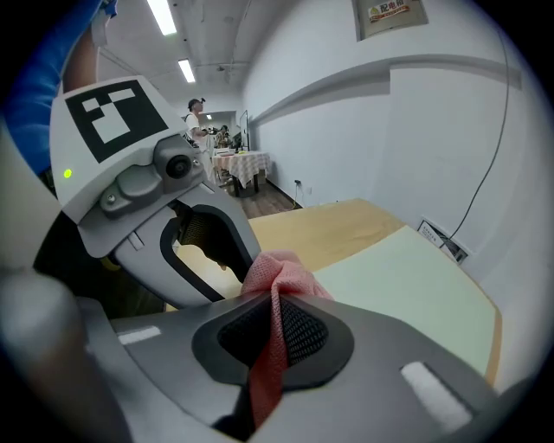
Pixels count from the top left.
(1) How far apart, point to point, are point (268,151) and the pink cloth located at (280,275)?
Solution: 283.8 cm
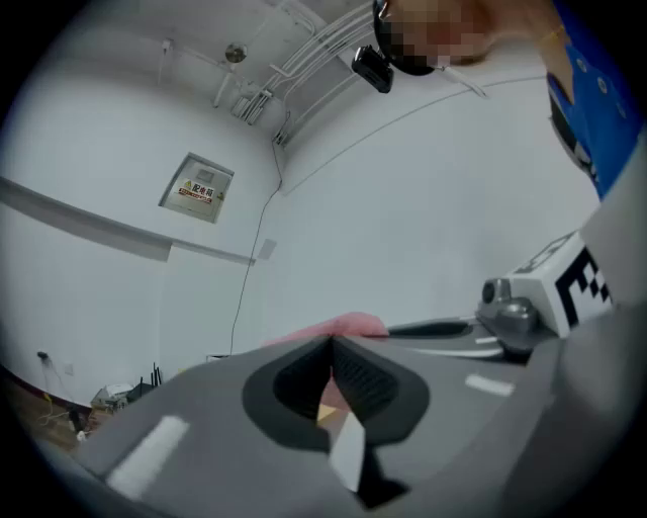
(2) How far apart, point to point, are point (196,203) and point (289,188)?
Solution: 81.8 cm
